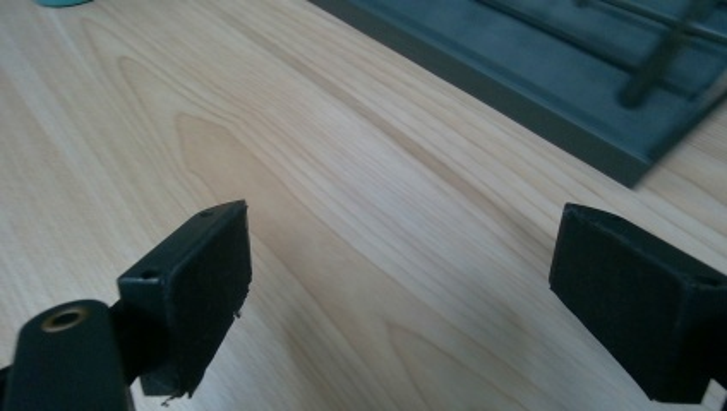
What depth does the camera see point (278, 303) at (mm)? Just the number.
117
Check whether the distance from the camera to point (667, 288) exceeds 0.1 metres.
no
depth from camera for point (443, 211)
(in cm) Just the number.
13.2
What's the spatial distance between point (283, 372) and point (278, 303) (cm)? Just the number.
2.0
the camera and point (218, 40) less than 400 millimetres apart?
yes
